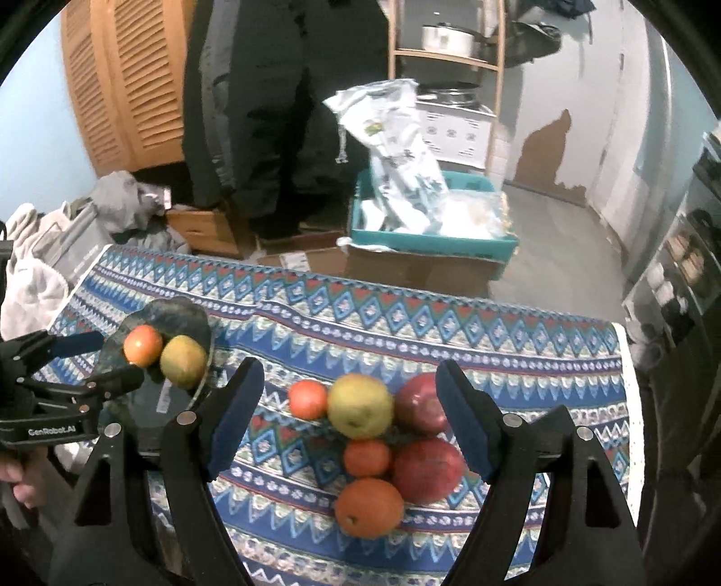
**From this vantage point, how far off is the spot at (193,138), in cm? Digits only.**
56.0

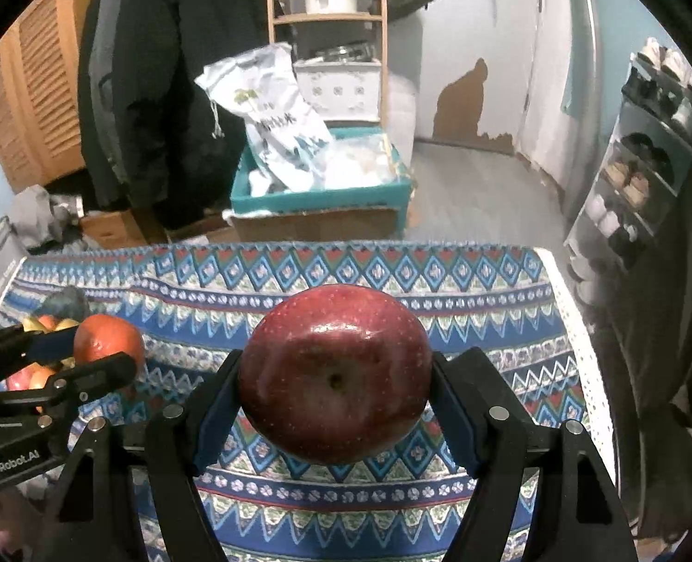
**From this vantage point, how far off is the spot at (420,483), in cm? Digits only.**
20.4

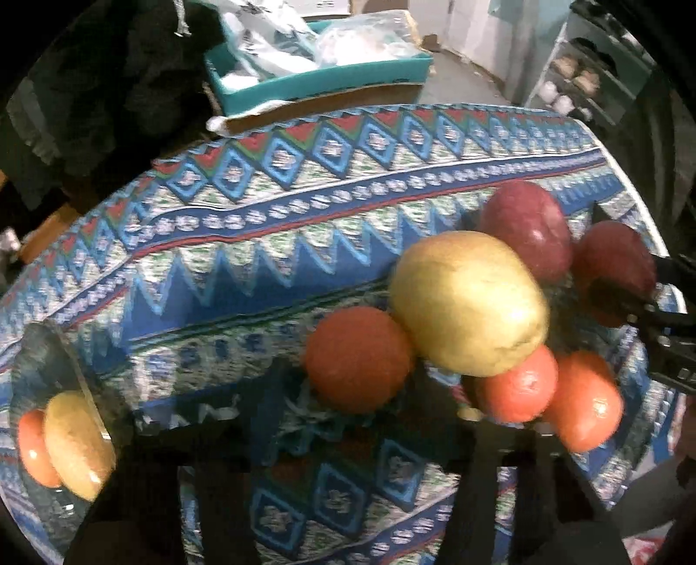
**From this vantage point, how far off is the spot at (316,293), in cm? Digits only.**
14.6

